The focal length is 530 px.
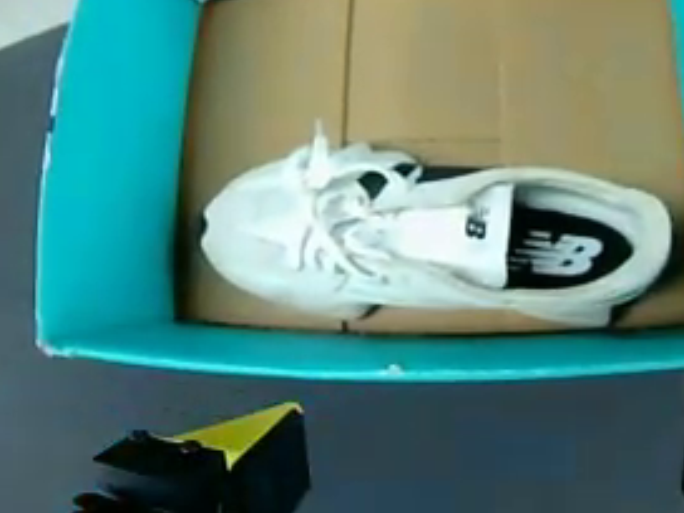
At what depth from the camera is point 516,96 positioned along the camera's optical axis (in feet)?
1.161

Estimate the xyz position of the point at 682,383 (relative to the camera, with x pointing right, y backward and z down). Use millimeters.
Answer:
(235, -314, 96)

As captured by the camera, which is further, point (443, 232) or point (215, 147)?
point (215, 147)

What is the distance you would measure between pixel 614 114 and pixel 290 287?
253 millimetres

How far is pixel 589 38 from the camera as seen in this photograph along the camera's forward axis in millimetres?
340

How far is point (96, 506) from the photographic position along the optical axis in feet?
0.228

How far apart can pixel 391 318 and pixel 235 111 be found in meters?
0.200

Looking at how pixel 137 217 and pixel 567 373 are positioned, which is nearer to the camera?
pixel 567 373

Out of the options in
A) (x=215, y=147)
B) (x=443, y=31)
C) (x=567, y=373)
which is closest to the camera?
(x=567, y=373)

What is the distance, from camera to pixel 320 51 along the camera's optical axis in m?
0.394

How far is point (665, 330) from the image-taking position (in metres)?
0.302

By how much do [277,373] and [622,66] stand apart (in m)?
0.315

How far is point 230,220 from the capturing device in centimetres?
33.7

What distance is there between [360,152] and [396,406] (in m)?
0.176

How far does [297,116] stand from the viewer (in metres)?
0.394

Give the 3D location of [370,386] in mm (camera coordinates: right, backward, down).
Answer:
(18, -373, 91)

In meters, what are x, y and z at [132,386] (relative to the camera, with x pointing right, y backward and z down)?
(-0.187, -0.428, 0.109)

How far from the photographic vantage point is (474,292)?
253 mm

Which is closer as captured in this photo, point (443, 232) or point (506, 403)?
point (443, 232)

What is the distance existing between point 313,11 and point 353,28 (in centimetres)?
3.9

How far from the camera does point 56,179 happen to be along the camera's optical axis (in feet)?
0.918

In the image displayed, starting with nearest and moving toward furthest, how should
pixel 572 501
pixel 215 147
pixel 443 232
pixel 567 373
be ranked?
1. pixel 567 373
2. pixel 443 232
3. pixel 572 501
4. pixel 215 147

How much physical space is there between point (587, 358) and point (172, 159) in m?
0.332
